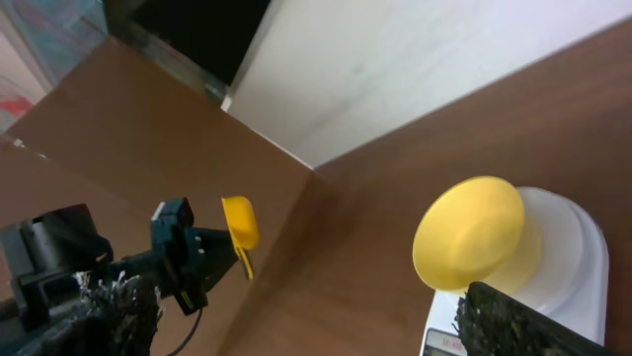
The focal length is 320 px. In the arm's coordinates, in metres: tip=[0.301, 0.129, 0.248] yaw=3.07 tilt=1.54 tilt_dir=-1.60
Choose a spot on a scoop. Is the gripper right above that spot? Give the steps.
Scoop: at (239, 224)
Where the gripper would land: below the picture
Gap right in the picture ≈ -0.152 m
Gap up in the picture ≈ 0.214 m
Picture right, in the arm's axes = (cos(yaw), sin(yaw)) = (cos(3.07), sin(3.07)) = (-0.997, 0.072)
Picture up, in the arm's axes = (-sin(yaw), cos(yaw)) = (-0.072, -0.997)
Move = gap right × picture right + gap up × picture up = -0.152 × (-0.997, 0.072) + 0.214 × (-0.072, -0.997) = (0.136, -0.224) m
New position = tip + move = (0.301, 0.129) + (0.136, -0.224) = (0.437, -0.095) m
Distance to move = √(0.136² + (-0.224)²) = 0.262 m
Lined up (within 0.02 m)? 0.262 ≥ 0.02, so no
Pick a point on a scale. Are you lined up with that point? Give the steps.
Scale: at (573, 259)
Where the gripper would land: below the picture
Gap right in the picture ≈ 0.048 m
Gap up in the picture ≈ 0.127 m
Picture right, in the arm's axes = (cos(yaw), sin(yaw)) = (cos(3.07), sin(3.07)) = (-0.997, 0.072)
Picture up, in the arm's axes = (-sin(yaw), cos(yaw)) = (-0.072, -0.997)
Move = gap right × picture right + gap up × picture up = 0.048 × (-0.997, 0.072) + 0.127 × (-0.072, -0.997) = (-0.057, -0.123) m
New position = tip + move = (0.301, 0.129) + (-0.057, -0.123) = (0.244, 0.006) m
Distance to move = √((-0.057)² + (-0.123)²) = 0.136 m
Lined up (within 0.02 m)? 0.136 ≥ 0.02, so no
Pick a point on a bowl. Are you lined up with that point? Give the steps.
Bowl: at (473, 234)
Where the gripper would land: below the picture
Gap right in the picture ≈ -0.004 m
Gap up in the picture ≈ 0.208 m
Picture right, in the arm's axes = (cos(yaw), sin(yaw)) = (cos(3.07), sin(3.07)) = (-0.997, 0.072)
Picture up, in the arm's axes = (-sin(yaw), cos(yaw)) = (-0.072, -0.997)
Move = gap right × picture right + gap up × picture up = -0.004 × (-0.997, 0.072) + 0.208 × (-0.072, -0.997) = (-0.011, -0.208) m
New position = tip + move = (0.301, 0.129) + (-0.011, -0.208) = (0.290, -0.079) m
Distance to move = √((-0.011)² + (-0.208)²) = 0.208 m
Lined up (within 0.02 m)? 0.208 ≥ 0.02, so no
